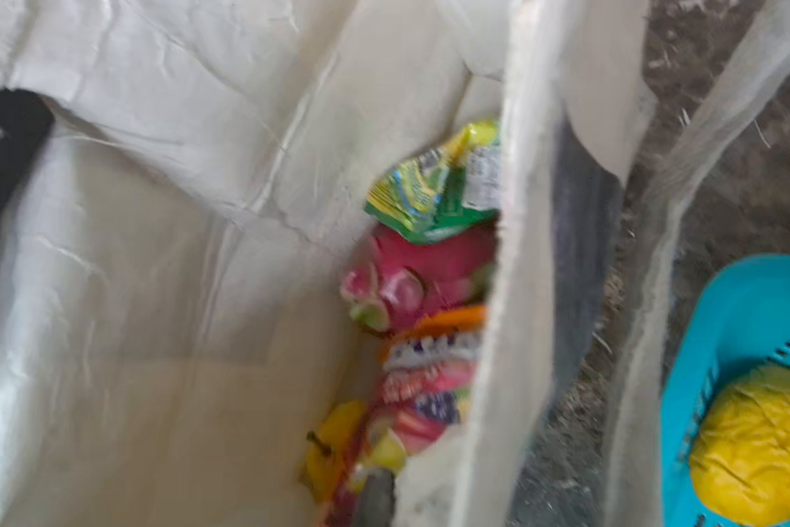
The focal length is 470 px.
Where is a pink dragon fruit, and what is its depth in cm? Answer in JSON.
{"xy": [404, 280], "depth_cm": 28.3}
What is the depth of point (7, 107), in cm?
15.4
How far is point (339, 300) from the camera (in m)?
0.322
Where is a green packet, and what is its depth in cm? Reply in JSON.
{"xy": [436, 193], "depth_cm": 27.3}
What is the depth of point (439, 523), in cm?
7.5
